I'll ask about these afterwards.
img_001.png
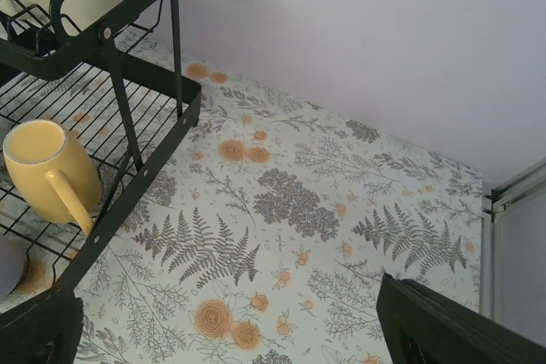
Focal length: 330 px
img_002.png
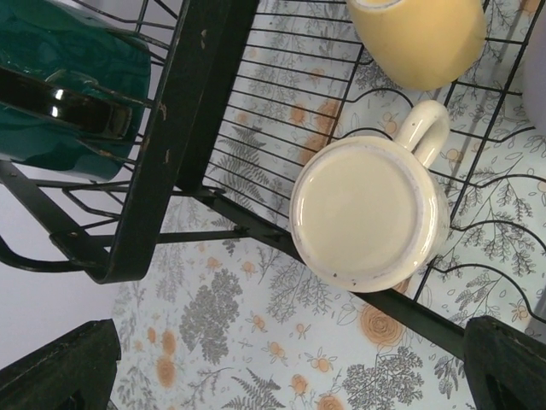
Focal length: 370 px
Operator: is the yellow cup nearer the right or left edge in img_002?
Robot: Right.
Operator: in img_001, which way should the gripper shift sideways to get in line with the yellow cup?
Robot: Left.
